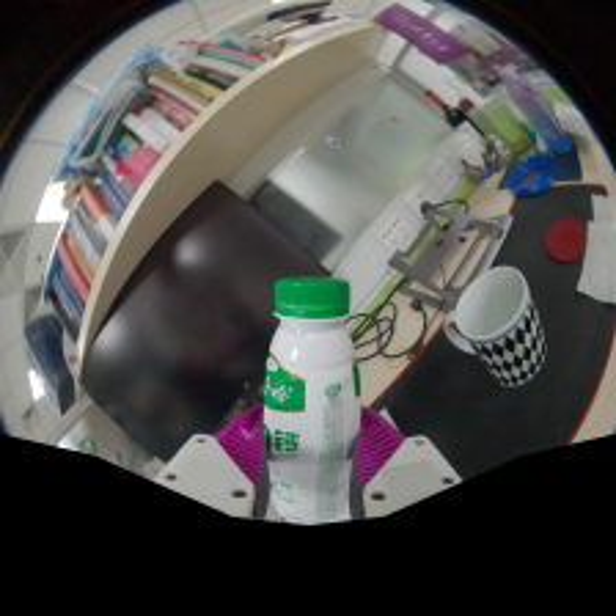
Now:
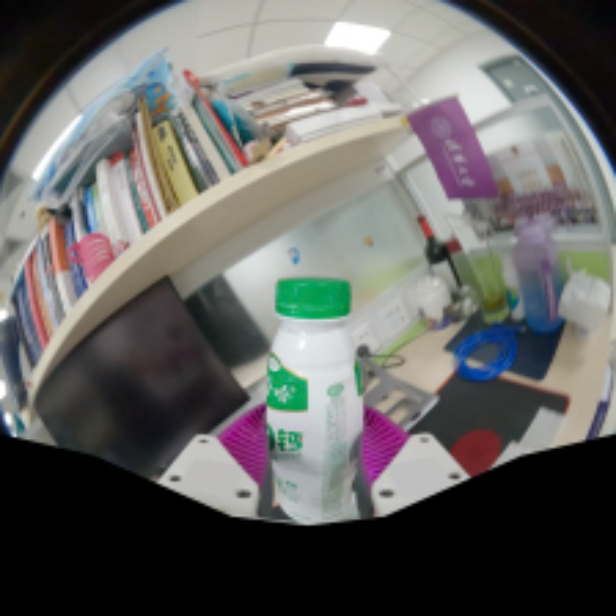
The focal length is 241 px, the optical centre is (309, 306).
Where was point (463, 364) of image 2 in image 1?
[519, 188]
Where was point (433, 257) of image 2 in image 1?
[453, 121]
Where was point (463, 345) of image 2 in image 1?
[512, 179]
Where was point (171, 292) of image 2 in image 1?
[225, 191]
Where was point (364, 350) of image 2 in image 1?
[427, 206]
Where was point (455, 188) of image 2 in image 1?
[437, 55]
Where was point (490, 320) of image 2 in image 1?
[524, 158]
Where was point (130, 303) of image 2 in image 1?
[184, 214]
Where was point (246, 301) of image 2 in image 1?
[300, 188]
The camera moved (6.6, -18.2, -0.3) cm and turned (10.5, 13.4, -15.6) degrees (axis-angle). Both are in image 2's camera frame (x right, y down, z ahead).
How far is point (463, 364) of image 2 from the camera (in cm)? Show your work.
In image 1: (519, 188)
Lens distortion: too large to triangulate
Depth ≈ 40.4 cm
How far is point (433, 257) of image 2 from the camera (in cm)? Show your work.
In image 1: (453, 121)
Lens distortion: too large to triangulate
Depth ≈ 57.2 cm
